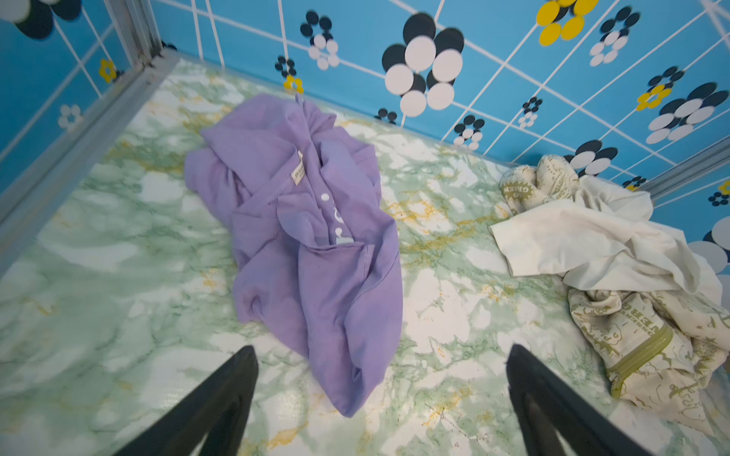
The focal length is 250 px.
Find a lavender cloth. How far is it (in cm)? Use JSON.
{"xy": [318, 282], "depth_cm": 28.6}
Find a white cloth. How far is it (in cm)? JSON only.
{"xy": [591, 238], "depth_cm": 44.2}
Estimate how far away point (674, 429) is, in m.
0.399
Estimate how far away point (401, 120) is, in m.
0.576
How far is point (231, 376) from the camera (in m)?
0.080
